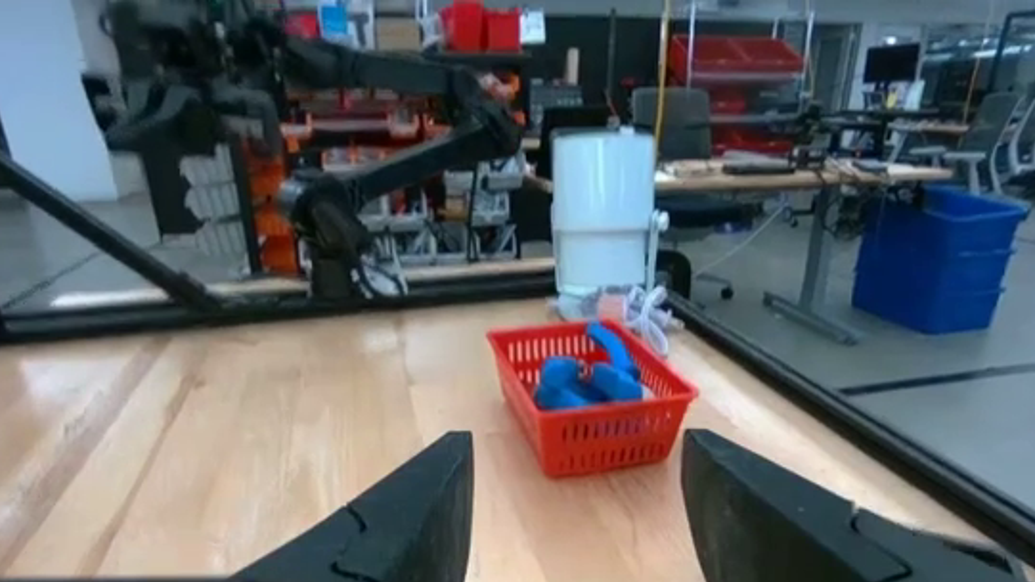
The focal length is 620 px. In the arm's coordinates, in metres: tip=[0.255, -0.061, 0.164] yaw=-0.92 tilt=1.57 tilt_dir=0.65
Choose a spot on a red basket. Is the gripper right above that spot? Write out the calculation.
Red basket: pixel (561, 431)
Spot straight below the gripper: below the picture
Error right in the picture ≈ 0.013 m
Error up in the picture ≈ 0.254 m
Picture right, in the arm's axes = (cos(yaw), sin(yaw)) = (cos(-0.92), sin(-0.92)) = (0.606, -0.796)
Picture up, in the arm's axes = (-sin(yaw), cos(yaw)) = (0.796, 0.606)
Move = error right * picture right + error up * picture up = 0.013 * (0.606, -0.796) + 0.254 * (0.796, 0.606) = (0.210, 0.144) m
Target = tip + move = (0.255, -0.061) + (0.210, 0.144) = (0.465, 0.083) m
Distance to move = sqrt(0.210^2 + 0.144^2) = 0.255 m
Lined up (within 0.02 m)? 0.255 >= 0.02, so no
